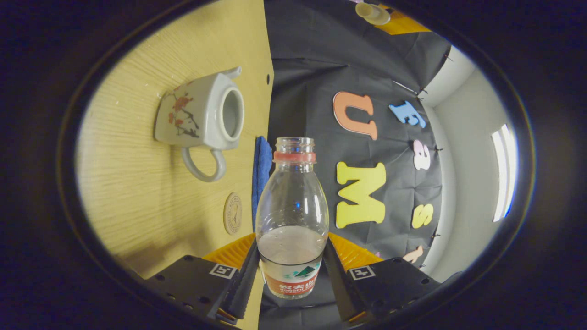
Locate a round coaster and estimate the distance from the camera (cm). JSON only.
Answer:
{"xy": [232, 213], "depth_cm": 29.2}

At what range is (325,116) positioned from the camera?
2.468ft

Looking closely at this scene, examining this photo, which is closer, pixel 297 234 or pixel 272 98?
pixel 297 234

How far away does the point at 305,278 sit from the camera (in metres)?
0.10

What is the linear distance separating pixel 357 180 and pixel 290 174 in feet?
2.24

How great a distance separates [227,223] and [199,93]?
26.5 centimetres

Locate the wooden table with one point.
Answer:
[137,206]

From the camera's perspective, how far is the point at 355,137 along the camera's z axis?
75.9 centimetres

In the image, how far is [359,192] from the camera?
0.69 m

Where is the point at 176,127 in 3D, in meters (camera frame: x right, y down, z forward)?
(-0.091, -0.035, 0.083)

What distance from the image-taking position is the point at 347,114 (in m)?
0.78

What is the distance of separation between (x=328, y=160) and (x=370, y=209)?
37.2 cm

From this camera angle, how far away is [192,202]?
162 millimetres

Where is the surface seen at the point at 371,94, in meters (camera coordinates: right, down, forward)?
(0.549, -0.597, 0.839)

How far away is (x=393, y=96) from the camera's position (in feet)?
2.89

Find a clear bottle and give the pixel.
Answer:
[292, 215]

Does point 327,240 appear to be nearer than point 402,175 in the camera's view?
Yes

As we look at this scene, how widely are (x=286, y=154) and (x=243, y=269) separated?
0.318 feet

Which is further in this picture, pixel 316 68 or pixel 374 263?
pixel 316 68

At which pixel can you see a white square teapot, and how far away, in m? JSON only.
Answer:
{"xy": [202, 117], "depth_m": 0.081}

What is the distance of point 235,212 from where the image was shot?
1.007 ft

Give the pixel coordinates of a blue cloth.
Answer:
(262, 169)
